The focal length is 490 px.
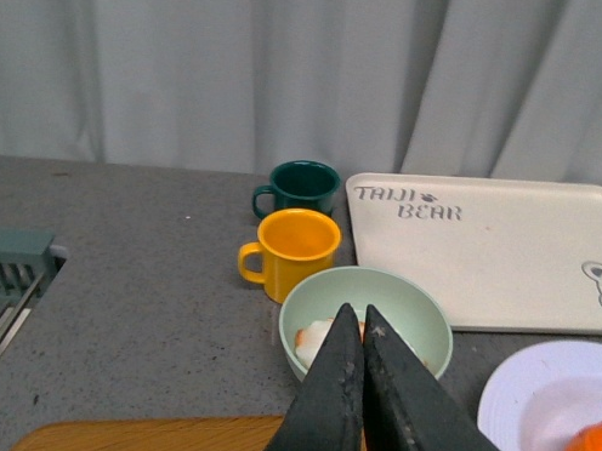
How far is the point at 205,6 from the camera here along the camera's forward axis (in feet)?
1.808

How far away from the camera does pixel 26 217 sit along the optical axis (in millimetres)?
573

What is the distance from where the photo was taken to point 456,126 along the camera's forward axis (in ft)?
2.045

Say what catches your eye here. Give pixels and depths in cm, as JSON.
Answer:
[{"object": "pale green bowl", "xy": [405, 302], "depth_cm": 42.4}]

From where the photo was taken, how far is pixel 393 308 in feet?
1.415

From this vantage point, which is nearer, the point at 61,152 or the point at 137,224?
the point at 137,224

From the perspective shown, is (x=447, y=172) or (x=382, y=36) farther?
(x=447, y=172)

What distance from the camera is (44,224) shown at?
563mm

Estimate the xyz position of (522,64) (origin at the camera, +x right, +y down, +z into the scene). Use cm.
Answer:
(27.1, -19.7, 58.9)

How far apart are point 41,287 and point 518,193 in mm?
617

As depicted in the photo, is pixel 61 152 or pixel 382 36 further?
pixel 61 152

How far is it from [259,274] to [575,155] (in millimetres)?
466

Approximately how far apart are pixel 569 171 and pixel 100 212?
2.045 feet

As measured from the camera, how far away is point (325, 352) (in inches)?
3.22

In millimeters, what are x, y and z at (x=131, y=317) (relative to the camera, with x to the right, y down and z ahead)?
(-157, 85, 449)

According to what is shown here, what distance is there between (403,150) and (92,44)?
1.369 feet

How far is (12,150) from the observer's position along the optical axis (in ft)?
2.214

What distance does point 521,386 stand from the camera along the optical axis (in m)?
0.377
